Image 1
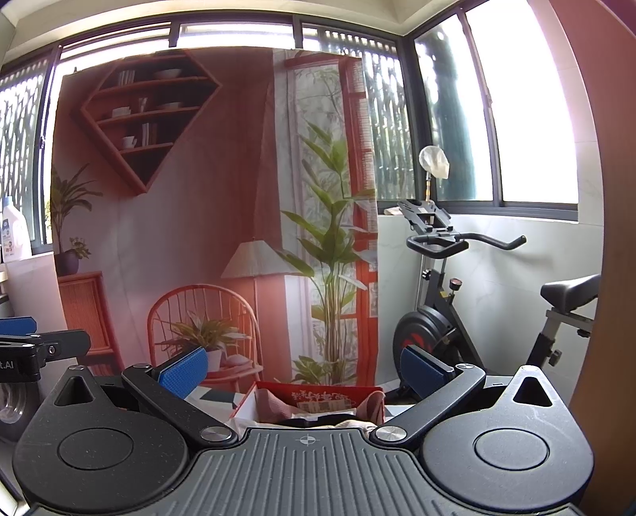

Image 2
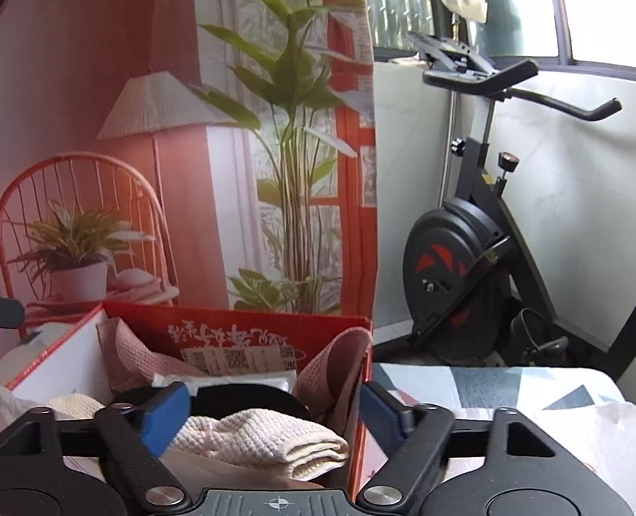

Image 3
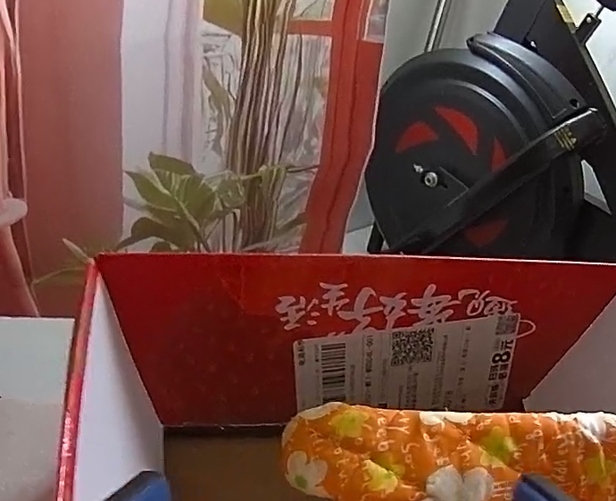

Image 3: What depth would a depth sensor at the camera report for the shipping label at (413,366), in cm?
36.7

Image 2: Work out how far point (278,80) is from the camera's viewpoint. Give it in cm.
72.0

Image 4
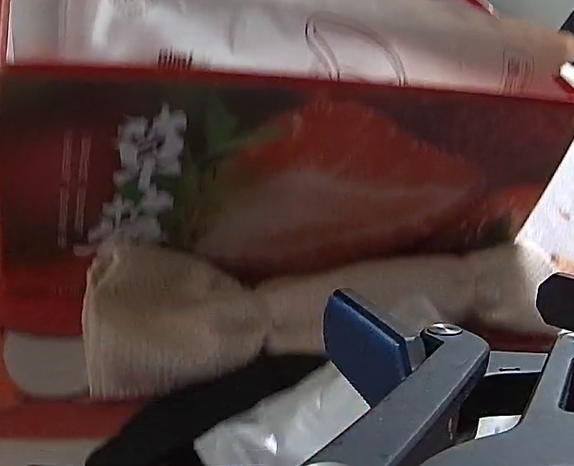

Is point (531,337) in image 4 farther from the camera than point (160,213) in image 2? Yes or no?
no

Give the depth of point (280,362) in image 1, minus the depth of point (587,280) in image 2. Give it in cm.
26.7

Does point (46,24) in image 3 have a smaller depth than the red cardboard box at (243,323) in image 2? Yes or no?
no

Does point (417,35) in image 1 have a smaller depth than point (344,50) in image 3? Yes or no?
no

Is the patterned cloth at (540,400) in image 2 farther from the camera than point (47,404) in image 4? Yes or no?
yes

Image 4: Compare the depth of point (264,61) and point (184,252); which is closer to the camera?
point (264,61)

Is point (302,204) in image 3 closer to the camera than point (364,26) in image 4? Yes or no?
no

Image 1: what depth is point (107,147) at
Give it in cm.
78.5

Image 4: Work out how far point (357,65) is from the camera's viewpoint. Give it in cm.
25.8

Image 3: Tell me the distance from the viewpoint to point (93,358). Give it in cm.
25.9

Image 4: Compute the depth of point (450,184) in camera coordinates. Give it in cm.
31.1

